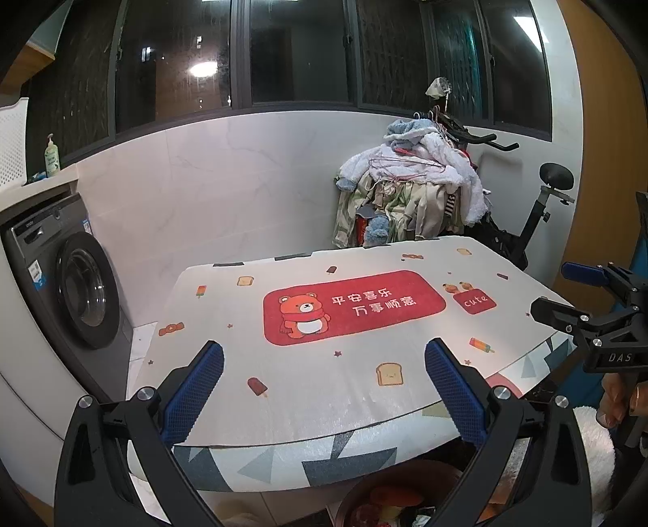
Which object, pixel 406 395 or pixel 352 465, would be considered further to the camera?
pixel 406 395

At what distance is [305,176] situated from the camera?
4.203 feet

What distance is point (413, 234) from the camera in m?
1.01

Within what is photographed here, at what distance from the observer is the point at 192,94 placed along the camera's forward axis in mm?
940

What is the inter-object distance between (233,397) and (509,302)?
1.979ft

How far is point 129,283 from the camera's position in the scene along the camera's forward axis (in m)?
1.04

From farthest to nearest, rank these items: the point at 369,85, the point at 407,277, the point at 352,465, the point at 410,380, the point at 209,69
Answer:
the point at 369,85, the point at 209,69, the point at 407,277, the point at 410,380, the point at 352,465

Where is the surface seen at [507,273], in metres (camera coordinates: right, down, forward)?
(0.530, 0.013, 0.569)

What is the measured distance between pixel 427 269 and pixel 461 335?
0.25 m

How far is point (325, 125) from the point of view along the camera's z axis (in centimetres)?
119.2

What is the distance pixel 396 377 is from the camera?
0.34 m

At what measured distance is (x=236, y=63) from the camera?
0.94 m

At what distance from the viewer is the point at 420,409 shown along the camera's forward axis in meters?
0.29

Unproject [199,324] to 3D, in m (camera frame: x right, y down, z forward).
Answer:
(-0.252, 0.114, 0.461)

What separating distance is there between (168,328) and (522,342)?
71.9cm

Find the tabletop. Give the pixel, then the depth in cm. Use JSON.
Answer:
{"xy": [307, 410], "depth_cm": 30.6}

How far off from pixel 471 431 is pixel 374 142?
1.55m

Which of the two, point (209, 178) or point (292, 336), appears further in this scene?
point (209, 178)
